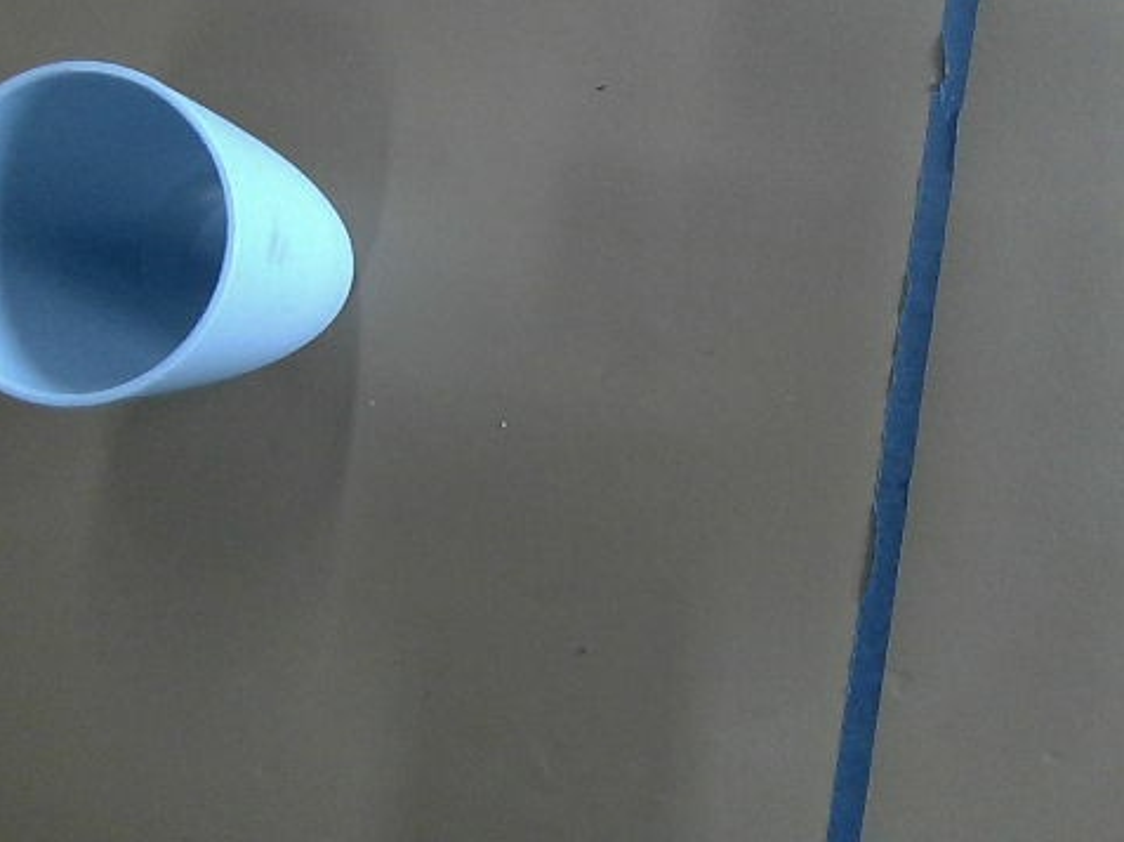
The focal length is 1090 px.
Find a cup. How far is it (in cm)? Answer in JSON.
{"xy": [123, 246], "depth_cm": 32.8}
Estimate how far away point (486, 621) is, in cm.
34.0
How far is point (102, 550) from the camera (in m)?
0.35
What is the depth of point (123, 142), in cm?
29.5
